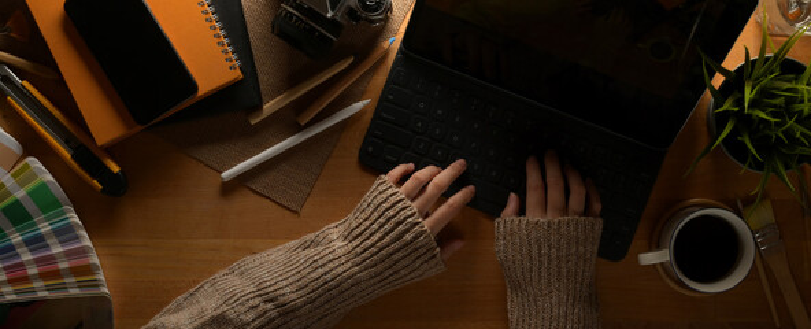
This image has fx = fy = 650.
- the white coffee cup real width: 8 centimetres.
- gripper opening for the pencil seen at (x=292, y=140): 1 centimetre.
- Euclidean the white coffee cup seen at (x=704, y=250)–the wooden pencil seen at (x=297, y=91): 42 centimetres.
